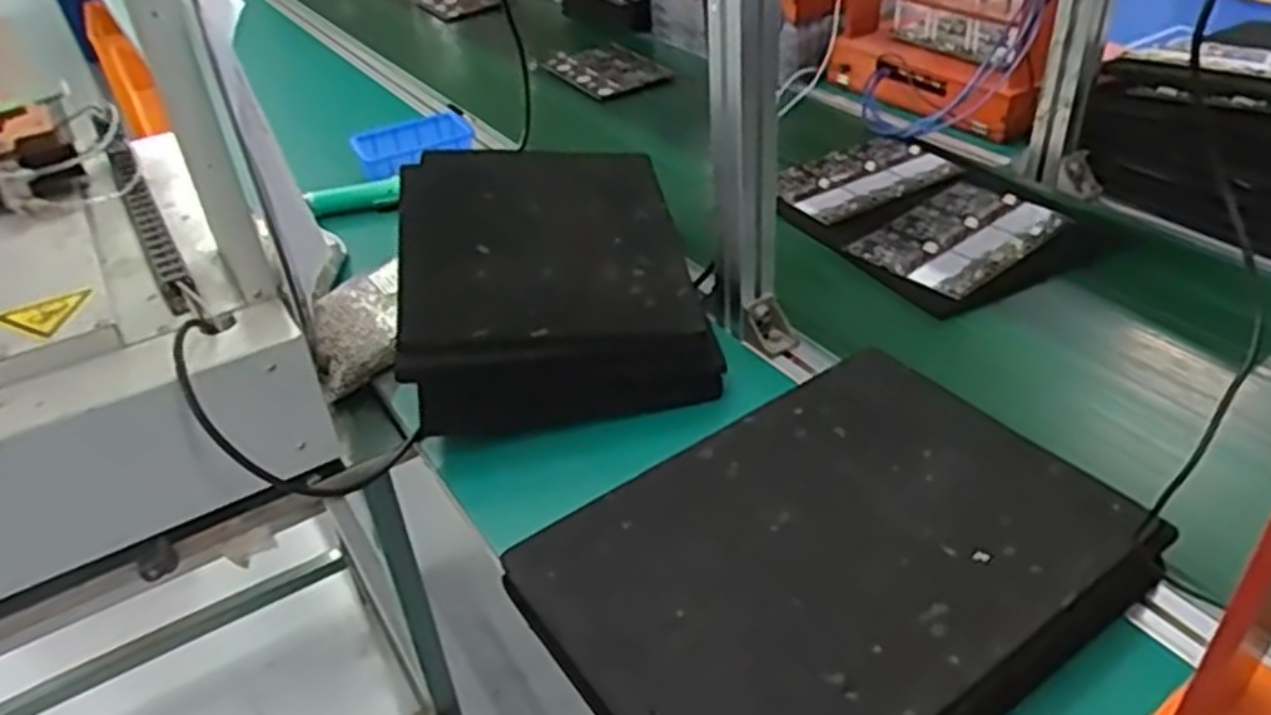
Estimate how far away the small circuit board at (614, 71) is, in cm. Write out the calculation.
Endpoints: (539, 64), (673, 76)
True size ≈ 22.6 cm
Size in pixels = √((673 − 539)² + (76 − 64)²) = 135 px
Focal length ≈ 900 px
Depth = focal length × true size / size in pixels = 900 × 22.6 / 135 = 150.7 cm
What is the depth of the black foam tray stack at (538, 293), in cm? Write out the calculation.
Endpoints: (394, 361), (725, 361)
True size ≈ 31.6 cm
Size in pixels = 725 − 394 = 331 px
Depth = focal length × true size / size in pixels = 900 × 31.6 / 331 = 85.9 cm
